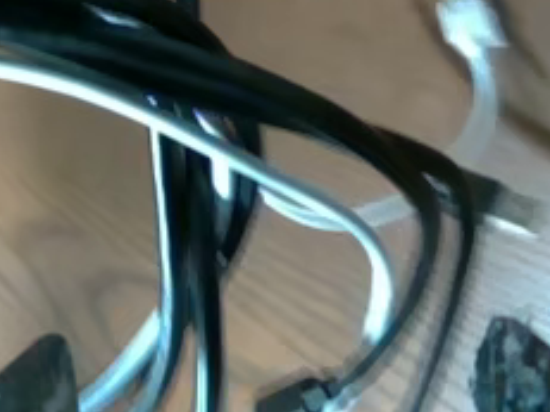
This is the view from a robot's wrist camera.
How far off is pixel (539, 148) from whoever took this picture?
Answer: Looks like 25.0 centimeters.
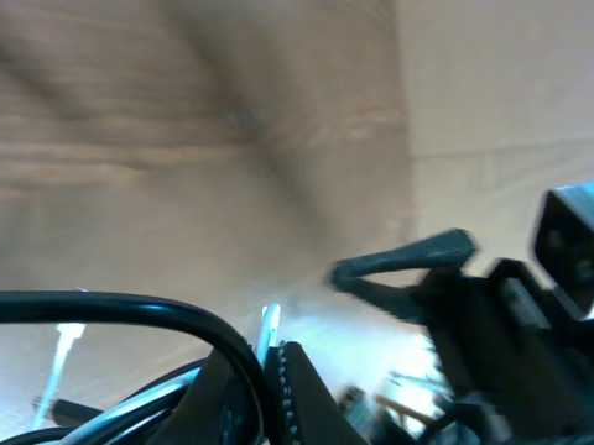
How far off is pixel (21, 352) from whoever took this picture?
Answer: Looks like 25.7 centimeters.
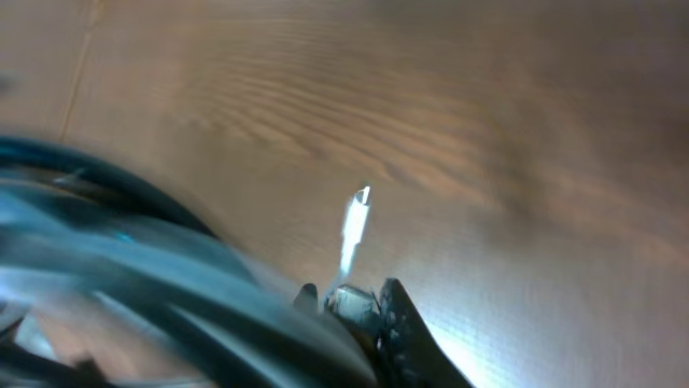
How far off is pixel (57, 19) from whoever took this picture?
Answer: Looks like 67.7 centimeters.
